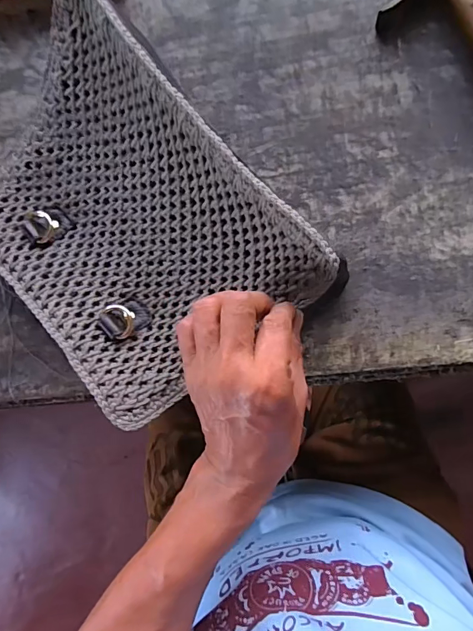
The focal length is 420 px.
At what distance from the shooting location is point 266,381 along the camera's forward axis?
0.750 feet

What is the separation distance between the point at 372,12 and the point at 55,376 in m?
0.414

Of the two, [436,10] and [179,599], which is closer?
[179,599]

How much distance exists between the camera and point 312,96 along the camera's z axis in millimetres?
381

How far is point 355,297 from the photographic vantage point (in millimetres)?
359

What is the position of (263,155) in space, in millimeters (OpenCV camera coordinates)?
(23, -134, 381)

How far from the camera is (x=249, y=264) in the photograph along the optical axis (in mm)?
312

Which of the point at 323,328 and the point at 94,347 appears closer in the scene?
the point at 94,347

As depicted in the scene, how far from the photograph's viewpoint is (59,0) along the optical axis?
31.6 cm

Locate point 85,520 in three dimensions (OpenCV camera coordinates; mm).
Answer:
(-496, 672, 1315)

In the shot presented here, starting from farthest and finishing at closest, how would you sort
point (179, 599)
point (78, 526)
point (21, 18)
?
1. point (78, 526)
2. point (21, 18)
3. point (179, 599)

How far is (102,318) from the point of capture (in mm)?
315

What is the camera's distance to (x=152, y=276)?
0.334m

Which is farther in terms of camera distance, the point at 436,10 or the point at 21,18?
the point at 21,18

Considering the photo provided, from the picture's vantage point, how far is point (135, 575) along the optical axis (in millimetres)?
264

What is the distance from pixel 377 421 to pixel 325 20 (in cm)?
40.4

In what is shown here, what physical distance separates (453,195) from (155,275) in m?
0.250

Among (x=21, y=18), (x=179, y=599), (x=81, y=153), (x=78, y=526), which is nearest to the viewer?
(x=179, y=599)

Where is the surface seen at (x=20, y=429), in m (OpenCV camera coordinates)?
(-0.688, 0.366, 1.312)

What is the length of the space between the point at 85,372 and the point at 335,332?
0.202 metres

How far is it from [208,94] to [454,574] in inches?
20.23

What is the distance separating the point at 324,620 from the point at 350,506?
0.545 ft

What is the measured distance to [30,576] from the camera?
4.167 ft
